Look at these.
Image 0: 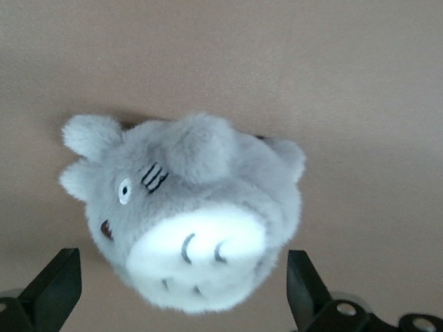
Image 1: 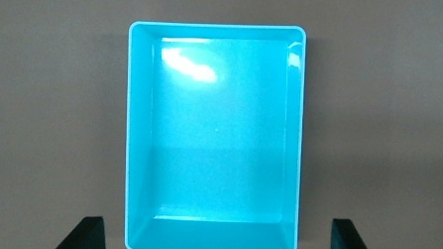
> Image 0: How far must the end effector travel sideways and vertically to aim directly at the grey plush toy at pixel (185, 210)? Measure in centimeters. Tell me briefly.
It needs 0.3 cm to the right and 4.1 cm up.
